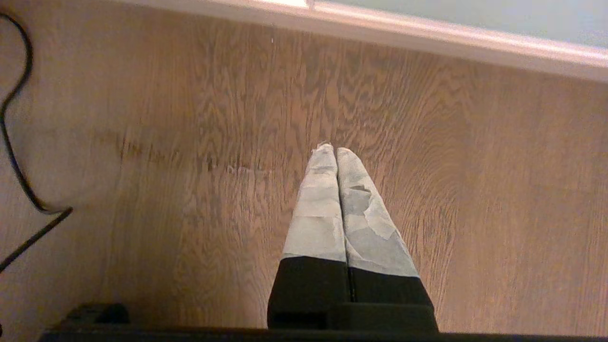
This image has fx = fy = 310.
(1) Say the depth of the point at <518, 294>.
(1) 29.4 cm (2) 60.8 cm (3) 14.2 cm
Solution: 2
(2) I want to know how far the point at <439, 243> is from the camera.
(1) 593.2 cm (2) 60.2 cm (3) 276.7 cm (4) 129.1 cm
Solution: 2
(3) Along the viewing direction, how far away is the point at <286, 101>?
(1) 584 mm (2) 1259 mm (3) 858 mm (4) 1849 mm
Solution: 1
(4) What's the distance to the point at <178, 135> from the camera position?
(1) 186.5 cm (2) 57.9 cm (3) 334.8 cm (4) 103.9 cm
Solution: 2
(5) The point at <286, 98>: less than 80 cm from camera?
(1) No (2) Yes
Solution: 2
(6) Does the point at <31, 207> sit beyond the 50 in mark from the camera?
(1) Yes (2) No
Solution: 2
